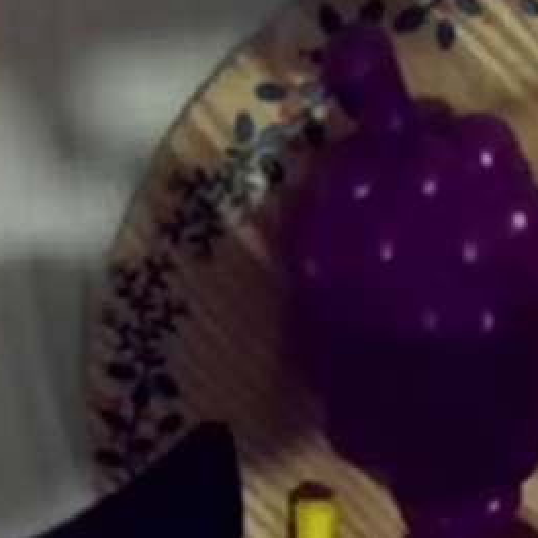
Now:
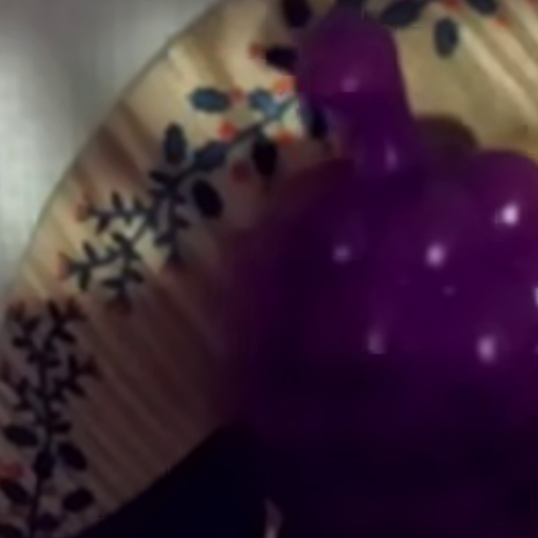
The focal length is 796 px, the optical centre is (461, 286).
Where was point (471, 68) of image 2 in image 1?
[466, 57]
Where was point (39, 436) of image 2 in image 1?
[138, 370]
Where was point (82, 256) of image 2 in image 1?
[173, 219]
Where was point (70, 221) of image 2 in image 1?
[163, 192]
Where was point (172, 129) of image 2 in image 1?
[242, 116]
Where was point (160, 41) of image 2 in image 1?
[225, 51]
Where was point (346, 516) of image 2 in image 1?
[401, 379]
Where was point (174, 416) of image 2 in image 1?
[250, 344]
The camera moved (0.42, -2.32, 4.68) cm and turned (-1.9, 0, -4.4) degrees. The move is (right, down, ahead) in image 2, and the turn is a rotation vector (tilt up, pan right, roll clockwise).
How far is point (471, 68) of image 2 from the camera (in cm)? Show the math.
Same point in image 1: (466, 57)
Lens distortion: too large to triangulate
Estimated depth: about 15.5 cm
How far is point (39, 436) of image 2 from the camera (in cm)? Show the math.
Same point in image 1: (138, 370)
Lens distortion: too large to triangulate
Estimated depth: about 15.3 cm
